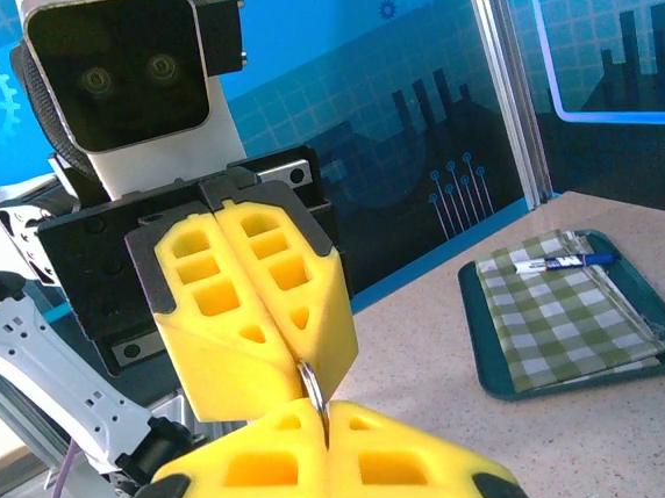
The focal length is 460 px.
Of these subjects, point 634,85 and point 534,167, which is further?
point 534,167

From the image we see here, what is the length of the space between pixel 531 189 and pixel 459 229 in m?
0.17

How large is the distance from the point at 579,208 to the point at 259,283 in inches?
32.45

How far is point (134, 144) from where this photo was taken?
0.474ft

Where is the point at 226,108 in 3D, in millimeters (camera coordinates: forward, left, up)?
(161, 38, 50)

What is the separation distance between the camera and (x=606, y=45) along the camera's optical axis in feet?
2.16

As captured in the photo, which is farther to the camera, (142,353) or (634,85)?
(634,85)

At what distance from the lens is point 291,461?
0.07m

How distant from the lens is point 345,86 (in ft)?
2.52

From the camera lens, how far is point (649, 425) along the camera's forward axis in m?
0.43

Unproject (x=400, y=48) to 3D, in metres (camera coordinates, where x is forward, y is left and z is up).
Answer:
(0.779, -0.115, 0.342)

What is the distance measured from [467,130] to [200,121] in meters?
0.79

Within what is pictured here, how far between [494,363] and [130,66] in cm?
53.2

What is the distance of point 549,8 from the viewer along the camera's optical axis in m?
0.71

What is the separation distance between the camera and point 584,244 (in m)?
0.68

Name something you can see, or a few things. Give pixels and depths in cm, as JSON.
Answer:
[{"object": "tray", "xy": [495, 381], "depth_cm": 53.1}]

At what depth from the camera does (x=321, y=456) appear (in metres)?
0.07

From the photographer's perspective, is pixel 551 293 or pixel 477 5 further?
pixel 477 5
